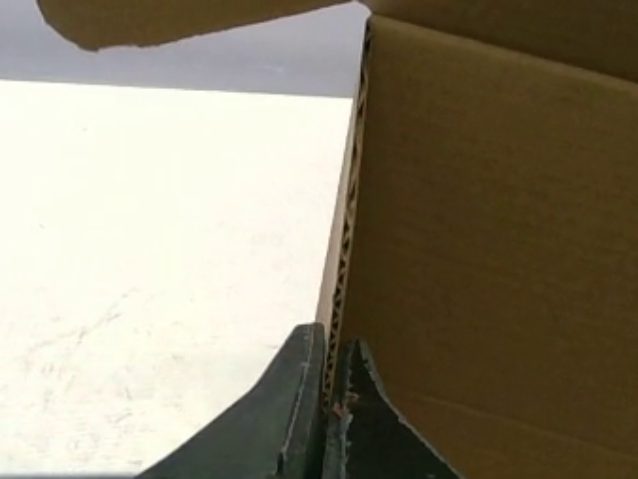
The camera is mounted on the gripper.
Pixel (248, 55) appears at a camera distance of 21.9 inches.
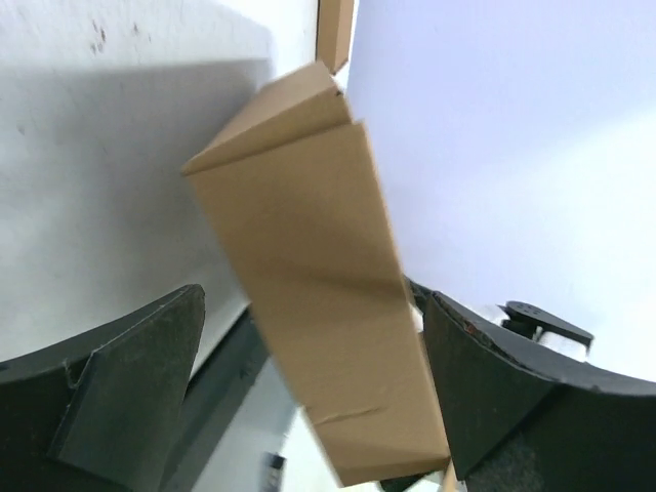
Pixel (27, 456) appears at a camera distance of 2.5 inches.
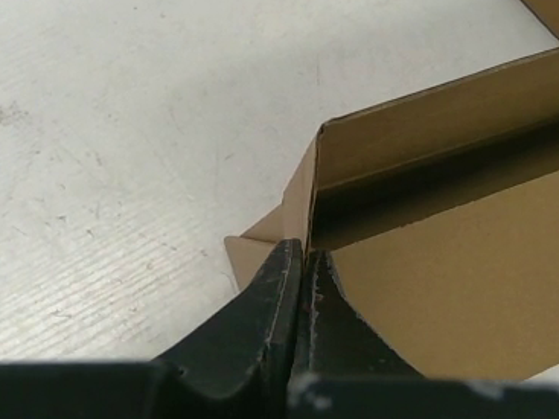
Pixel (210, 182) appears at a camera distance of 14.3 inches.
